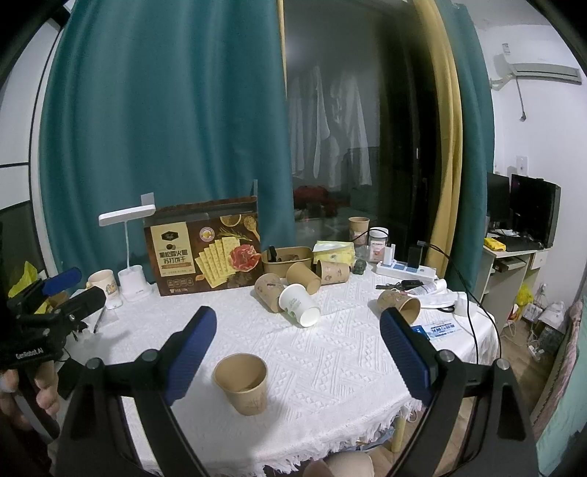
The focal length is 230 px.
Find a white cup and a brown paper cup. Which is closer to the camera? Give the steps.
White cup: at (296, 302), depth ≈ 46.2 cm
Brown paper cup: at (241, 375), depth ≈ 29.4 cm
Compare the depths: 29.4 < 46.2
Closer to the camera: brown paper cup
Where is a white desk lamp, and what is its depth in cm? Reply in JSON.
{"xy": [135, 287], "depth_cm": 56.8}
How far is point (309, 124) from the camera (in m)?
1.080
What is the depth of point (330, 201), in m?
1.258
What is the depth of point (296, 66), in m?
0.893
